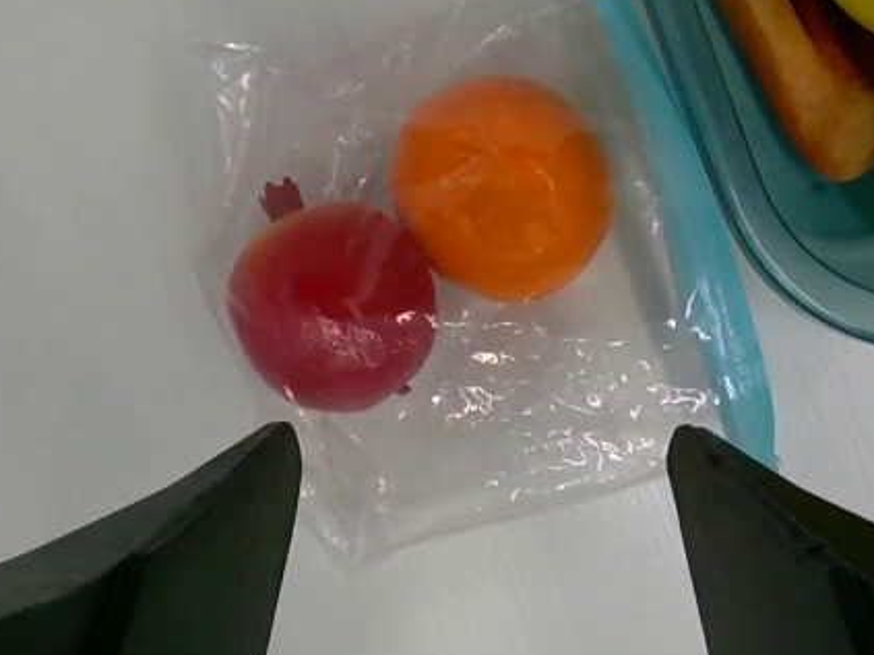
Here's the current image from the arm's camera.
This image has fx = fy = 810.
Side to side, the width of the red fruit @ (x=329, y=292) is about 7.1 cm.
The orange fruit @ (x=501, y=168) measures 7.3 cm across.
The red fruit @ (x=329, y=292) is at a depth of 26.6 cm.
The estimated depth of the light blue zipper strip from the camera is 25.4 cm.
